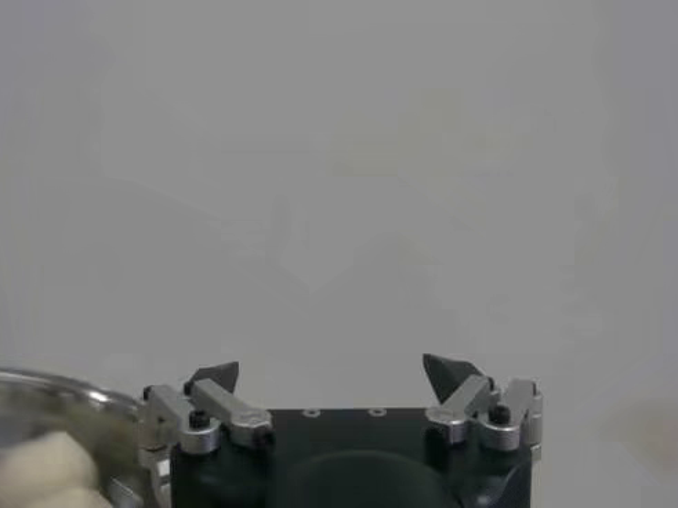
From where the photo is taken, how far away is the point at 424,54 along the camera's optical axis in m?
0.61

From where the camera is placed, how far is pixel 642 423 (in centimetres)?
49.7

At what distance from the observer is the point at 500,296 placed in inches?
21.35

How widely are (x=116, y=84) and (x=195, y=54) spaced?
14.3 centimetres

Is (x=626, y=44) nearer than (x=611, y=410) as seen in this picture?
No

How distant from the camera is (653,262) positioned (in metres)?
0.52

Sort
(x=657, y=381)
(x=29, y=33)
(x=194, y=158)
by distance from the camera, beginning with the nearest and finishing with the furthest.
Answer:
(x=657, y=381), (x=194, y=158), (x=29, y=33)

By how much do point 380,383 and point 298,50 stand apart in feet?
1.56

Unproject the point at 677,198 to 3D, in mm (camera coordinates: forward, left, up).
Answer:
(524, -374, 62)

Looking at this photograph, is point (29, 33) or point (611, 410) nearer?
point (611, 410)

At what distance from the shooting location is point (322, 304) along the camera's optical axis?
1.925 ft

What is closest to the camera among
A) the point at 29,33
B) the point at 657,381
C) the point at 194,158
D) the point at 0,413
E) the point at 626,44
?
the point at 0,413

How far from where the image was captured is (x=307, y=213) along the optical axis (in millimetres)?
613

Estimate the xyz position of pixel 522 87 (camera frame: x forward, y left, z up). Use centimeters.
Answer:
(57.9, -22.6, 20.6)

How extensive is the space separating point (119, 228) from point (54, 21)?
414mm

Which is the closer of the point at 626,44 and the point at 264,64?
the point at 626,44

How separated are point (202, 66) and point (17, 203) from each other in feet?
1.25

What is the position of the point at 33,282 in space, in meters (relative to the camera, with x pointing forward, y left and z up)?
(0.683, 0.481, -0.044)

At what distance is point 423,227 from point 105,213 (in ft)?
1.56

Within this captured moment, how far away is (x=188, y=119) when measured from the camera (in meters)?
0.68

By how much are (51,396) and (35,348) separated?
31.5cm

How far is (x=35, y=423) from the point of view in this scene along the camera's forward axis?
1.324 ft

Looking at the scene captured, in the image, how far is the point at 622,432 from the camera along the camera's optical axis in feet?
1.64
